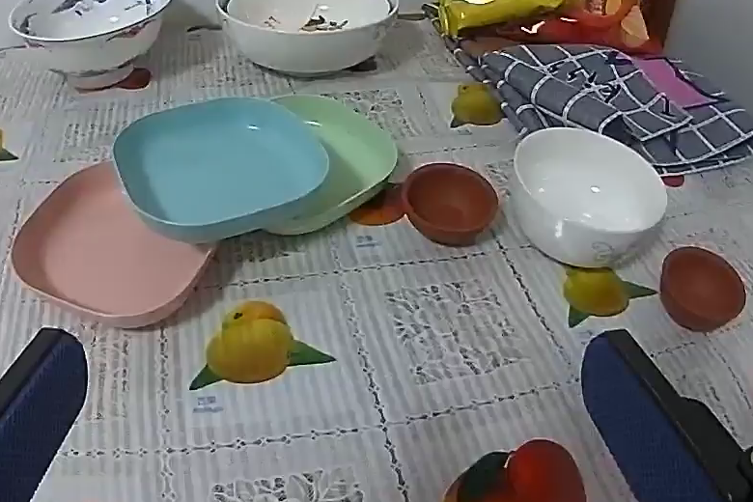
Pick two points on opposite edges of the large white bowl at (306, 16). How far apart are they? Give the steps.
Actual span: about 17.1 cm
Opposite edges: (221, 22), (393, 22)
Span in the image = 393 - 221 = 172 px
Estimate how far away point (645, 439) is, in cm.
7.9
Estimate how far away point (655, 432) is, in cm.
7.7
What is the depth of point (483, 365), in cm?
34.8
